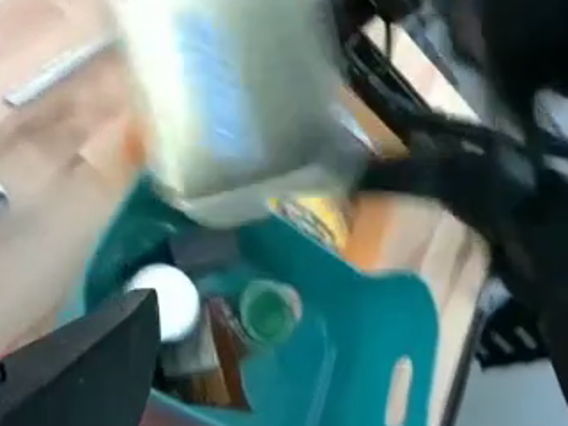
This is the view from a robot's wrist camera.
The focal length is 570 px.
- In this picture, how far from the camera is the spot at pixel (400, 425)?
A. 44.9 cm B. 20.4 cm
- A. 44.9 cm
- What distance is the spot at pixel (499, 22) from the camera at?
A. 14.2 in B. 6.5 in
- B. 6.5 in
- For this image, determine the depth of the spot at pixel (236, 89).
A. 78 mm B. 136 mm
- B. 136 mm
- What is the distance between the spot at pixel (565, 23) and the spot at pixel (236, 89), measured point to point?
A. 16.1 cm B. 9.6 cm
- B. 9.6 cm
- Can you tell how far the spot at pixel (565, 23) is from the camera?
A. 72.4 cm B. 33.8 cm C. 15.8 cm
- C. 15.8 cm
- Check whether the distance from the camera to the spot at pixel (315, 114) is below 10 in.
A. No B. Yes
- B. Yes
